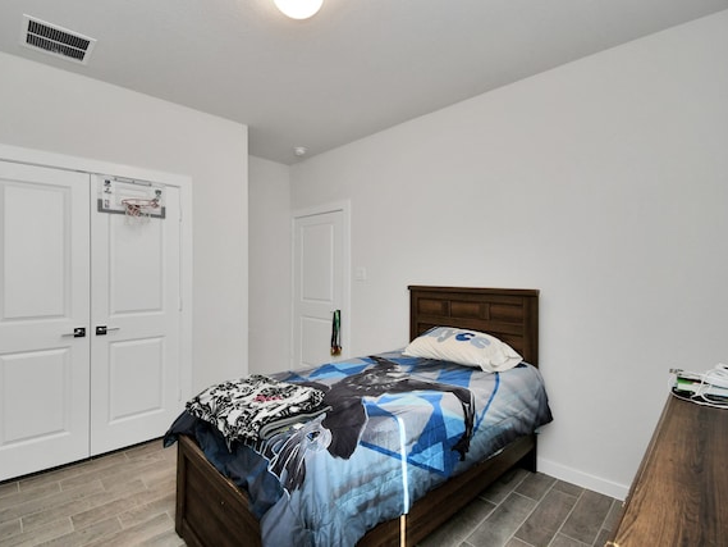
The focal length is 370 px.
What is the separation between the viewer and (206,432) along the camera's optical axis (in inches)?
67.9

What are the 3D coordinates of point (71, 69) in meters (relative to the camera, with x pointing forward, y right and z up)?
(2.44, -1.99, 1.38)

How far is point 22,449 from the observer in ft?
7.59

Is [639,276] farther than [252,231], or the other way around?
[252,231]

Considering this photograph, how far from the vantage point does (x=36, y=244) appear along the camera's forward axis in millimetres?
2369

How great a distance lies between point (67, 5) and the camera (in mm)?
1864

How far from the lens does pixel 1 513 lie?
198 cm

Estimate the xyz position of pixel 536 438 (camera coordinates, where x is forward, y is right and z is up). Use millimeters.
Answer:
(2556, 1168, -1121)

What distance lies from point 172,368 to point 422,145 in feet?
9.24

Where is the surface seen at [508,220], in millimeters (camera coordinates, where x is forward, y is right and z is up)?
(2727, 1045, 381)

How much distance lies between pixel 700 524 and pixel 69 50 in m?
3.47

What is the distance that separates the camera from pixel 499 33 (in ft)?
7.00

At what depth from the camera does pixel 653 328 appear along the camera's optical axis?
7.09ft

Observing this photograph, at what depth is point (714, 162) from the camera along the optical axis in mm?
2002

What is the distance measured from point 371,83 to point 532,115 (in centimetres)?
115

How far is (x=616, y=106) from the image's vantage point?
228 cm

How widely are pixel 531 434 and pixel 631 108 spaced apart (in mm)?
2093

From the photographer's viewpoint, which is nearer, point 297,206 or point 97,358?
point 97,358

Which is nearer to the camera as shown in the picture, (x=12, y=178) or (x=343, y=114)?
(x=12, y=178)

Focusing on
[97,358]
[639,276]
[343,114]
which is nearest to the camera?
[639,276]

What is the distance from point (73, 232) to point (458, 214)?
112 inches

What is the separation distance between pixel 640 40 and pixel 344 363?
263 cm

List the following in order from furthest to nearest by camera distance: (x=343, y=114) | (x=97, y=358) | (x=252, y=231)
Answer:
(x=252, y=231) > (x=343, y=114) > (x=97, y=358)
